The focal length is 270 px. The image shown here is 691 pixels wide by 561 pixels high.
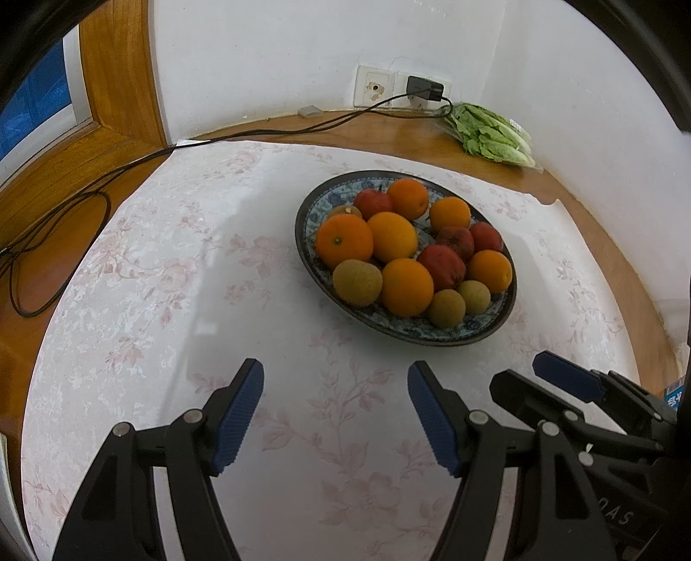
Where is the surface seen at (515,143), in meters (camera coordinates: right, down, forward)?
(0.333, -0.276, 0.342)

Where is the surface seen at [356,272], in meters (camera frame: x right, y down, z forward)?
(0.012, -0.011, 0.139)

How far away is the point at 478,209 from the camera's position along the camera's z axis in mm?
254

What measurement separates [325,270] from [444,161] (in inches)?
11.46

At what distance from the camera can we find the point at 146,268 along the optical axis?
16.4 centimetres

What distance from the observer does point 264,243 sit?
7.41 inches

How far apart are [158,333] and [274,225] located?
11.8 centimetres

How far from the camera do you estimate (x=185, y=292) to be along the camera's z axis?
157 millimetres

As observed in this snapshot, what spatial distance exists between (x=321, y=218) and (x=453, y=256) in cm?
10.0

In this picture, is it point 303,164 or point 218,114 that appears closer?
point 303,164

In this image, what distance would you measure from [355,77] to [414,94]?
0.125 meters

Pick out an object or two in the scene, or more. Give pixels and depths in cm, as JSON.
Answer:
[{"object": "dark-rimmed patterned plate", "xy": [485, 321], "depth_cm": 15.4}, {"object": "charger", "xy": [426, 89], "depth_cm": 36.3}, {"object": "wooden table", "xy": [389, 130], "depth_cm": 36.5}]

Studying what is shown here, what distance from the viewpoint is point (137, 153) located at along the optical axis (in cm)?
26.2

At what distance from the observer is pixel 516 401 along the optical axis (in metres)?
0.095

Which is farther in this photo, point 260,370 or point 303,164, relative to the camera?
point 303,164

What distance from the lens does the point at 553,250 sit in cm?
23.4

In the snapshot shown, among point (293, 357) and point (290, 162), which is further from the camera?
point (290, 162)

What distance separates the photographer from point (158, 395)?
11.8 centimetres
